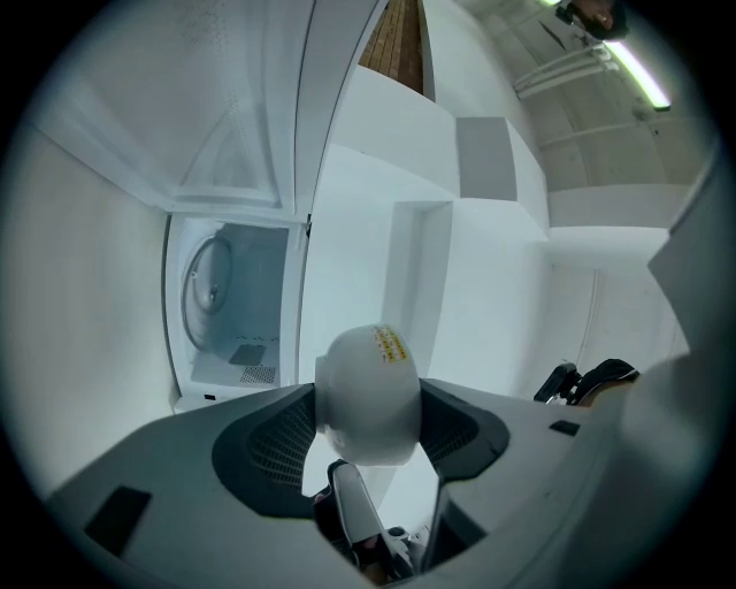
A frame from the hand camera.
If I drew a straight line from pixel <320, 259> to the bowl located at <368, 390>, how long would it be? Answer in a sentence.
Measured in 3D, the distance from pixel <320, 259> to the bowl located at <368, 390> is 51.0 centimeters.
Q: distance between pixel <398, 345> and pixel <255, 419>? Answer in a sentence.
The distance of pixel <398, 345> from pixel <255, 419> is about 7.2 centimeters.
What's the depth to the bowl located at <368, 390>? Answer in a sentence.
The bowl located at <368, 390> lies at roughly 7.3 centimeters from the camera.
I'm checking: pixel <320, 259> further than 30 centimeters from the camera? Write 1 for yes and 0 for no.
1
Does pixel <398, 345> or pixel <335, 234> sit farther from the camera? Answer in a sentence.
Of pixel <398, 345> and pixel <335, 234>, the more remote from the camera is pixel <335, 234>.
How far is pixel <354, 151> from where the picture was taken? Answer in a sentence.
Measured from the camera, pixel <354, 151> is 35.0 centimeters away.
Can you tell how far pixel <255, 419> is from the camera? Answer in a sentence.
From where the picture was taken, pixel <255, 419> is about 4.7 centimeters away.
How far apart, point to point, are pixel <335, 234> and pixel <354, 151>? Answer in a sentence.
The 3D distance between pixel <335, 234> and pixel <354, 151> comes to 25.4 centimeters.
